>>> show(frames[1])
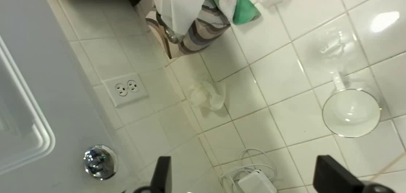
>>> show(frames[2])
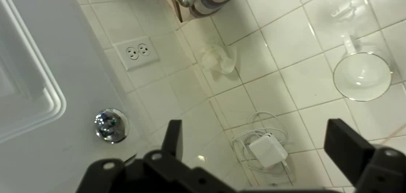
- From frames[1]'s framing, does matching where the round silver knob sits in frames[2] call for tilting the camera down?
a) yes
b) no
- a
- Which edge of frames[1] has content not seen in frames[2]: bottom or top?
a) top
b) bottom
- a
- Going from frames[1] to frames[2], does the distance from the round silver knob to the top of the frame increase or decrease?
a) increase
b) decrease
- b
